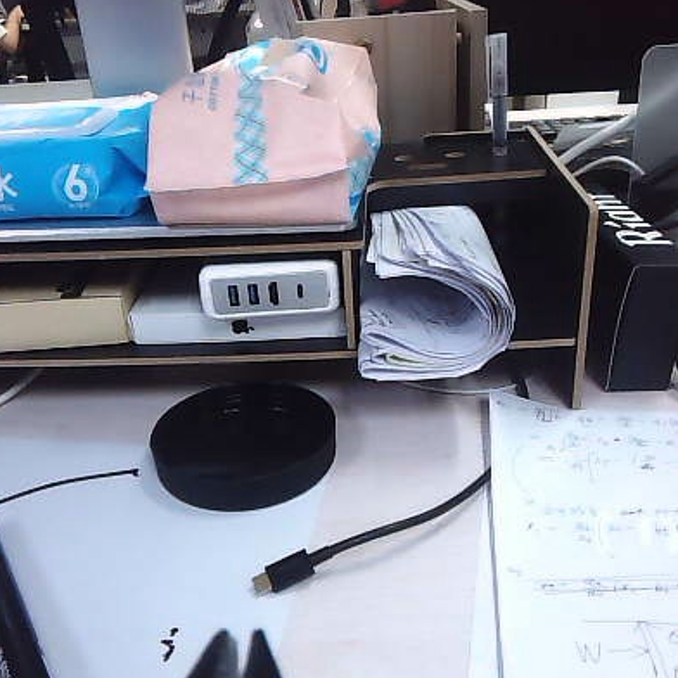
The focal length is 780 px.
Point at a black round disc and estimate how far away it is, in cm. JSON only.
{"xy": [241, 440], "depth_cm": 42.3}
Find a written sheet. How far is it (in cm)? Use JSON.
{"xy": [673, 578], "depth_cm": 32.7}
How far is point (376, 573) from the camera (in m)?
0.343
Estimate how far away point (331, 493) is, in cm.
39.4
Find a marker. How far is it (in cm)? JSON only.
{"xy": [11, 621], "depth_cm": 31.4}
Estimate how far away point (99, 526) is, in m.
0.383
